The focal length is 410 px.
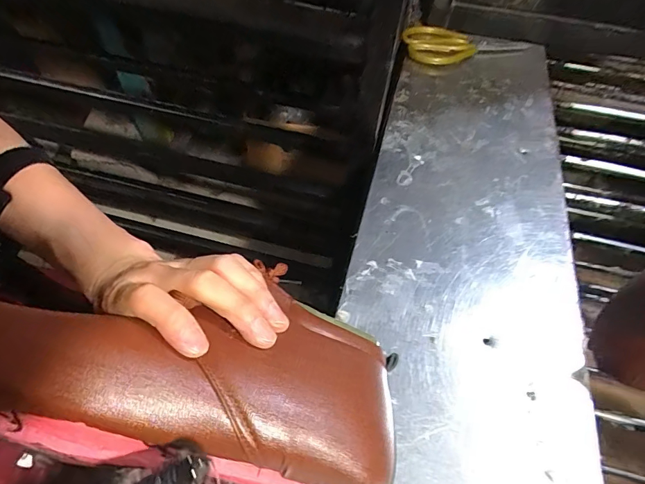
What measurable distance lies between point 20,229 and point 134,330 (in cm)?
18.4

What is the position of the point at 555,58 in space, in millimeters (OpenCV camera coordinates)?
(383, -302, 671)

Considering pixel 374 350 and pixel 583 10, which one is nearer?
pixel 374 350

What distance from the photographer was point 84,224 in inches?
13.39

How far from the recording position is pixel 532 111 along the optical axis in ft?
1.783

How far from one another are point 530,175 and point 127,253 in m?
0.434

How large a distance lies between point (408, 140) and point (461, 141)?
6.4 centimetres

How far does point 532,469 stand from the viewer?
0.289 meters

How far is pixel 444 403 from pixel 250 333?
174mm

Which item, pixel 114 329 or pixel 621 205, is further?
pixel 621 205

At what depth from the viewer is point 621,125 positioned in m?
0.583

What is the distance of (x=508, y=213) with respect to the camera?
17.16 inches

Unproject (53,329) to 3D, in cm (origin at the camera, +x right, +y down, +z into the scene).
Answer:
(-13.3, 4.4, 20.2)

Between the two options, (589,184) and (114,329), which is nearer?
(114,329)

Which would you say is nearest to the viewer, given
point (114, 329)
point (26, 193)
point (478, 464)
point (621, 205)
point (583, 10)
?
point (114, 329)

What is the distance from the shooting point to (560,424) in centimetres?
30.9

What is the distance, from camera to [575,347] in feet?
1.132

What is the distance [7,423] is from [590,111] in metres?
0.742

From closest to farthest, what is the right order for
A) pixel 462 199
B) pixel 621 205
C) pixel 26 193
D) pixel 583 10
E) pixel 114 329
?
pixel 114 329, pixel 26 193, pixel 462 199, pixel 621 205, pixel 583 10

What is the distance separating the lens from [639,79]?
675 millimetres

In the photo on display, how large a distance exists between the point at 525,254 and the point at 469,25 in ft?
1.480

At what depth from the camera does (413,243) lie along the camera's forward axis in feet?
1.334

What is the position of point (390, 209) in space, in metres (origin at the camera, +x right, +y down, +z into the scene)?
(0.073, -0.035, 0.438)
